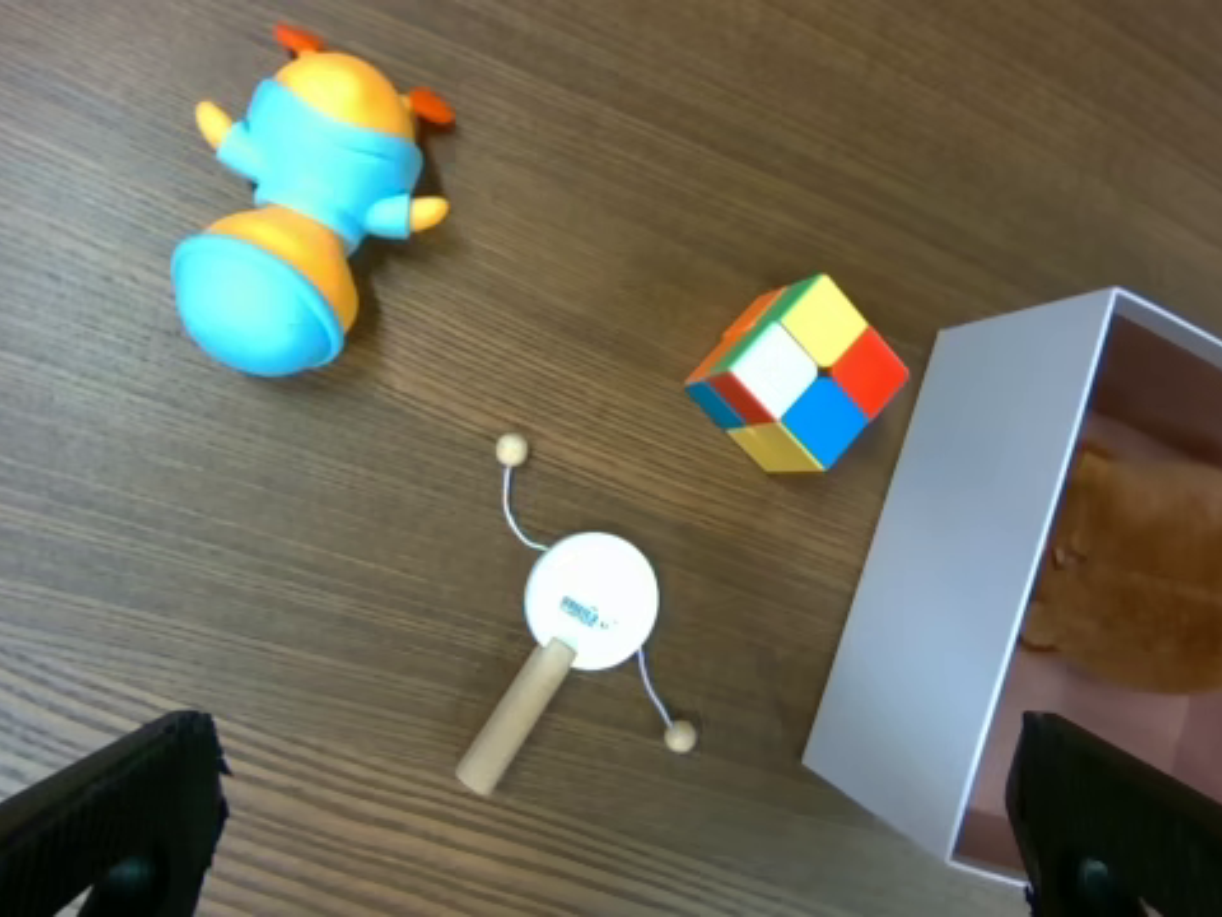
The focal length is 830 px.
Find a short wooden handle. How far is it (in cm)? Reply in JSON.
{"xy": [535, 683], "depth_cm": 29.3}
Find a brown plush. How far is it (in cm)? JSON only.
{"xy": [1169, 597], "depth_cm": 29.6}
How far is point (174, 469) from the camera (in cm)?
27.6
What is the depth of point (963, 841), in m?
0.271
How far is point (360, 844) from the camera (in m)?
0.290
